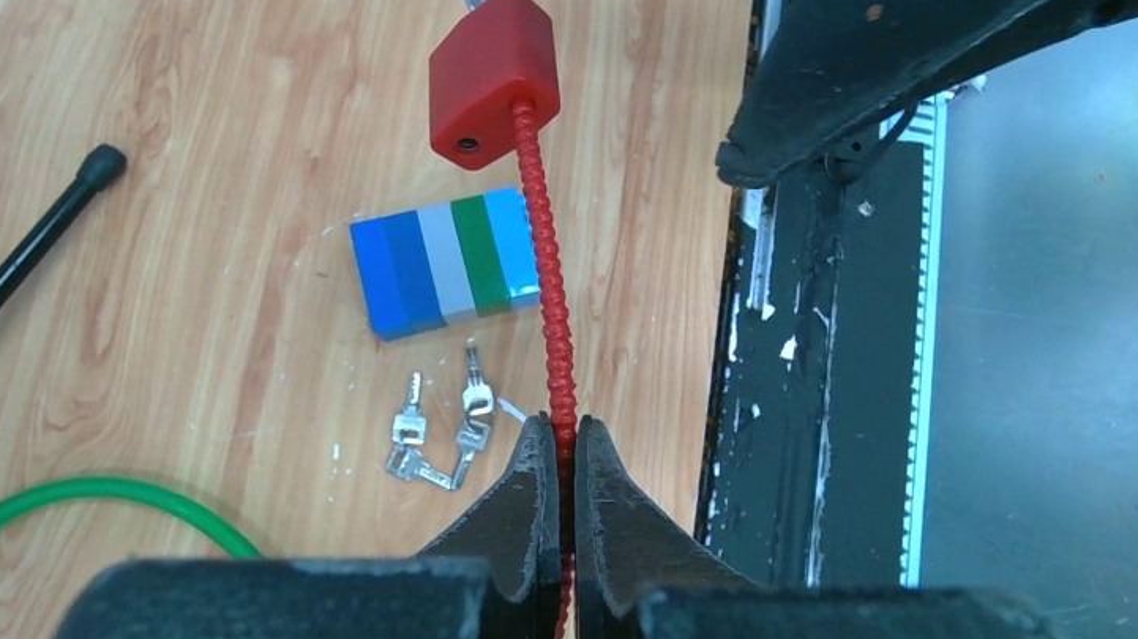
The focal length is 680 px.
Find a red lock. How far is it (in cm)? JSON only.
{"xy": [491, 63], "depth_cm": 15.7}
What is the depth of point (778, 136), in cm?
15.7
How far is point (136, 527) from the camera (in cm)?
37.7
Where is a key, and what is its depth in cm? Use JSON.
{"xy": [408, 426], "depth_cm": 39.3}
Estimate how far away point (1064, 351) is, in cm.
43.0
